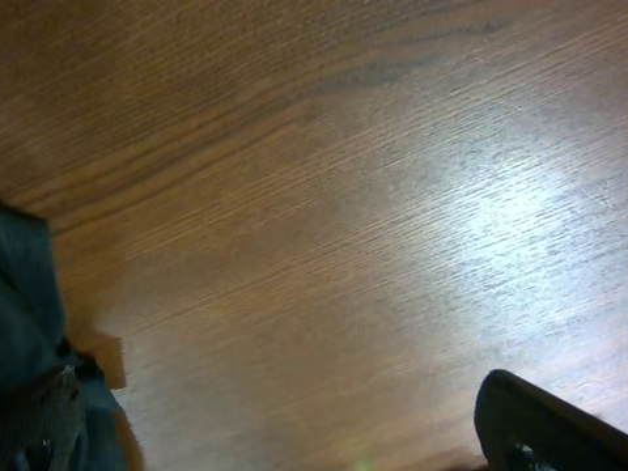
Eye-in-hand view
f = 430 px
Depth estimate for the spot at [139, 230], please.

Approx. 22.5cm

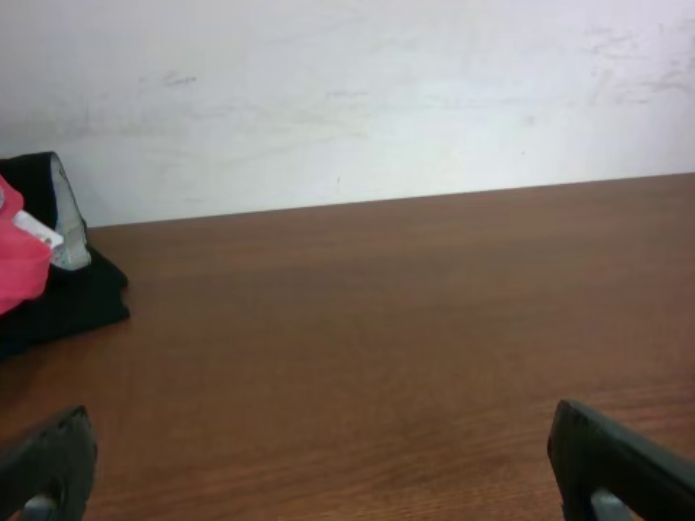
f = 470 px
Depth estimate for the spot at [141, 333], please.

Approx. 40.2cm

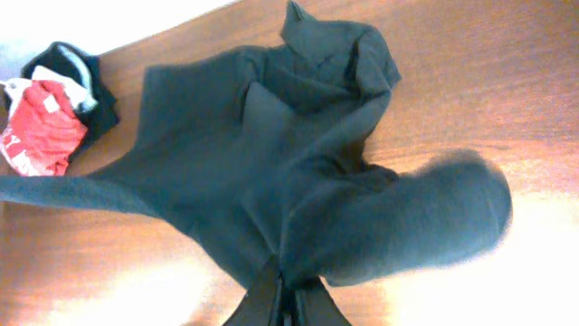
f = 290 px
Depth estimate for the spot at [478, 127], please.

Approx. 43.7cm

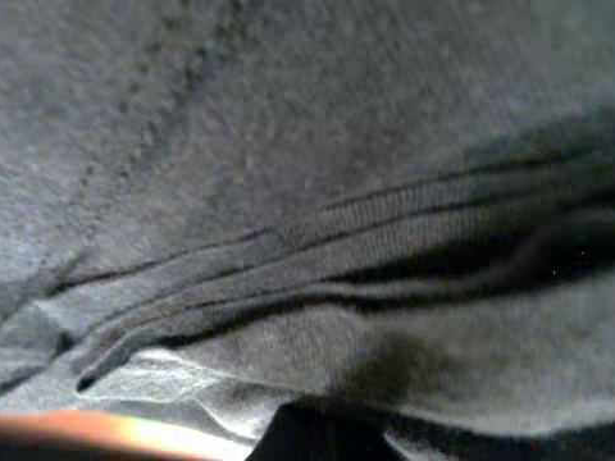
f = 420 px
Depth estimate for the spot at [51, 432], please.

Approx. 15.6cm

